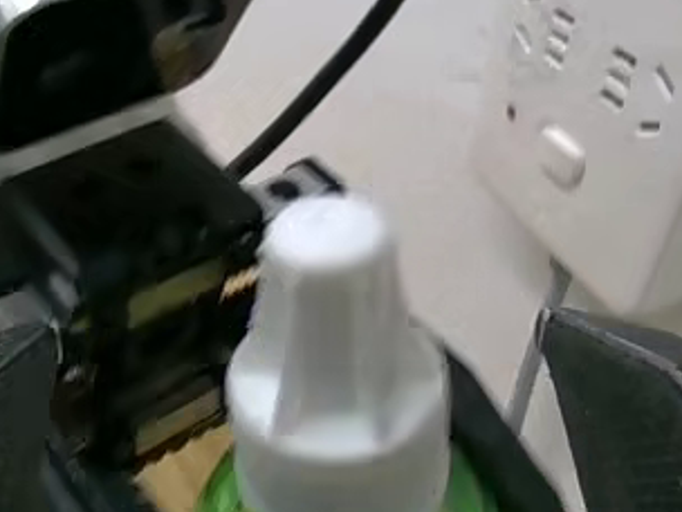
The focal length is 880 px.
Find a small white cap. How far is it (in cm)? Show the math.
Pixel: (335, 385)
Endpoints: (228, 385), (445, 367)
Apparent size = √((445 − 228)² + (385 − 367)²) = 218 px
Real size ≈ 2.8 cm
Depth = focal length × real size ÷ apparent size = 880 × 2.8 ÷ 218 = 11.3 cm
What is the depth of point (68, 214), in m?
0.150
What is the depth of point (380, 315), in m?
0.102
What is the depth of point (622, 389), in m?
0.086
